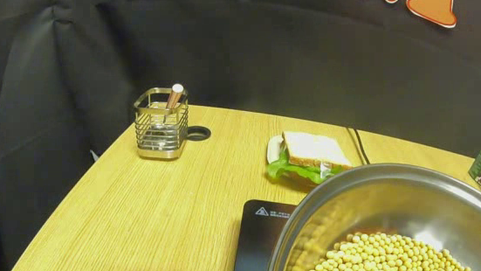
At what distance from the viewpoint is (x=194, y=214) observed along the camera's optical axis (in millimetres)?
341

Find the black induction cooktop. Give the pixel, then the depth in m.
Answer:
[257,246], 0.257 m

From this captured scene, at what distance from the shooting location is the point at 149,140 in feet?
1.468

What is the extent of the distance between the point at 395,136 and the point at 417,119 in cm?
8.1

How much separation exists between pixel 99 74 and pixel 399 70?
714 millimetres

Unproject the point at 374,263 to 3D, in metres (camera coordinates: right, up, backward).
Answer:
(0.120, -0.121, -0.201)

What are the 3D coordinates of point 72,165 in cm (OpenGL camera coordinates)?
(-47.5, -7.6, -68.6)

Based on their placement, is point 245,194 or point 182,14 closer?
point 245,194

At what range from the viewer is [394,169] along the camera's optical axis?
0.714 ft

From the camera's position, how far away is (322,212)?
0.185 m

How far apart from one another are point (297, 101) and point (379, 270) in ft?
1.641

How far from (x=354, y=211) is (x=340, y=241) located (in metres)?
0.034

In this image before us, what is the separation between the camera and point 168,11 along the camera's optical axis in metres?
0.569

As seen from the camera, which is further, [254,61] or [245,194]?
[254,61]

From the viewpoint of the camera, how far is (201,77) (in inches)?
25.69

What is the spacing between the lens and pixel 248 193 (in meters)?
0.395

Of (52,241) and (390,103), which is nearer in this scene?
(52,241)

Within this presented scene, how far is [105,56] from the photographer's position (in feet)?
2.062
